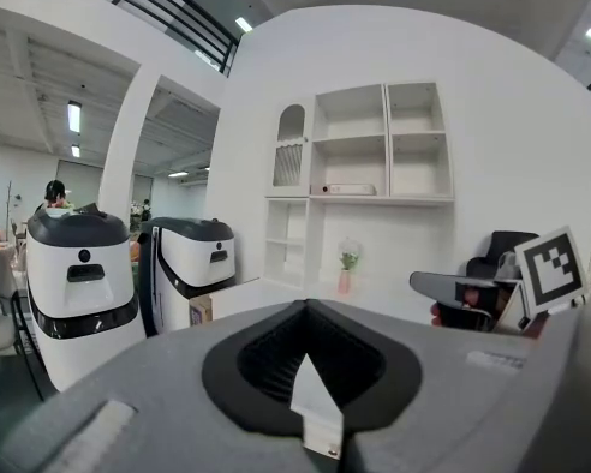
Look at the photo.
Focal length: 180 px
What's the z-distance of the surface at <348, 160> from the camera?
1.074m
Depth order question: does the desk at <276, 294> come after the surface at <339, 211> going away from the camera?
no
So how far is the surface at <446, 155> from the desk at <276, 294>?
1.101m
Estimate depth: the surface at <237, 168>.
1.593m
